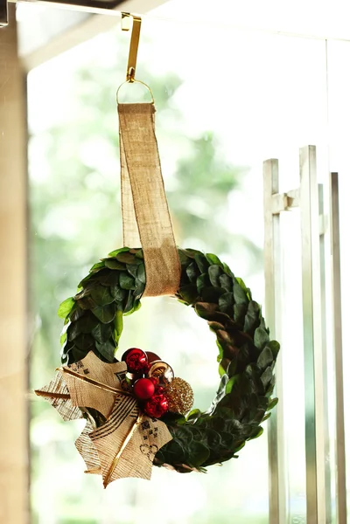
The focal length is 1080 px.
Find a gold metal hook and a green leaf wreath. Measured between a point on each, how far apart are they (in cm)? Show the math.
Gold metal hook: at (132, 51), depth ≈ 178.2 cm
Green leaf wreath: at (221, 319), depth ≈ 176.7 cm
Gap across the image ≈ 46.5 cm
Depth gap = 178.2 − 176.7 = 1.5 cm
Total distance = √(gap across the image² + depth gap²) = √(46.5² + 1.5²) = 46.5 cm
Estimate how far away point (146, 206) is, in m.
1.772
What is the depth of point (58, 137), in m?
1.775
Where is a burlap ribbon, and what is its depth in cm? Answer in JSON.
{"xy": [146, 199], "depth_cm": 177.5}
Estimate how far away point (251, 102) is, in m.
1.893
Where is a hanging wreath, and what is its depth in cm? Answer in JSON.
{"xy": [141, 376], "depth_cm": 169.1}
